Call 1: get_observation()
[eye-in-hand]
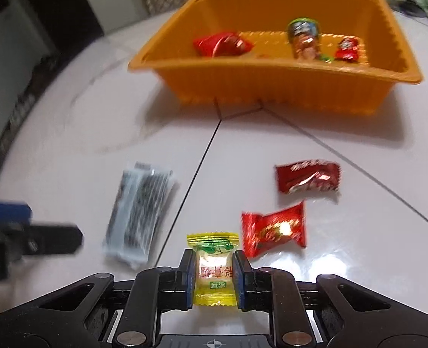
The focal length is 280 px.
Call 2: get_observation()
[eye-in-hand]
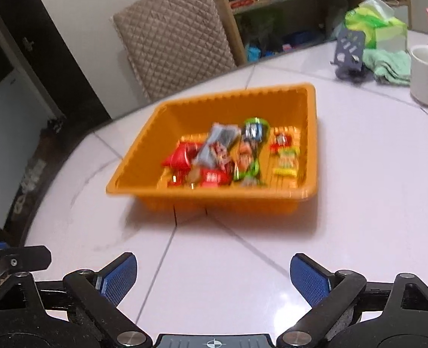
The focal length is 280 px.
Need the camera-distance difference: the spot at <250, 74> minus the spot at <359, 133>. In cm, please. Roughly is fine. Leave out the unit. 23
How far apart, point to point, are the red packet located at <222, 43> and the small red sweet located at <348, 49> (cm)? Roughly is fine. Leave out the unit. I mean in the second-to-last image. 15
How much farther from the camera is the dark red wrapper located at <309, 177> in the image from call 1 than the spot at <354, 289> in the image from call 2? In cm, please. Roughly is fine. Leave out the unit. 13
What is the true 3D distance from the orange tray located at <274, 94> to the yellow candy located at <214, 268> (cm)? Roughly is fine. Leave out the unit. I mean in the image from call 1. 19
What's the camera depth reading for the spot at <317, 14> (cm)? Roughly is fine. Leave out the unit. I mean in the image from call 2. 127
